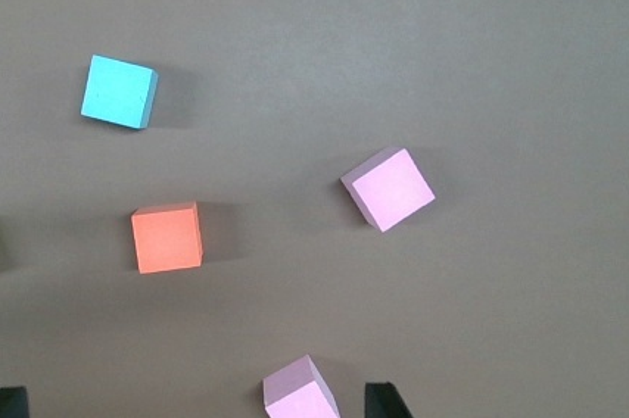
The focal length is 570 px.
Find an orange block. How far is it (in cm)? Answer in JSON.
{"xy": [168, 245], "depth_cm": 56.5}
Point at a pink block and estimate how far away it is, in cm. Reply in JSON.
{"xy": [299, 399], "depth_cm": 57.8}
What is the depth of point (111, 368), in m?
0.640
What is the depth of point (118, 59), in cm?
60.3
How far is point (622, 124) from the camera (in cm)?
60.7
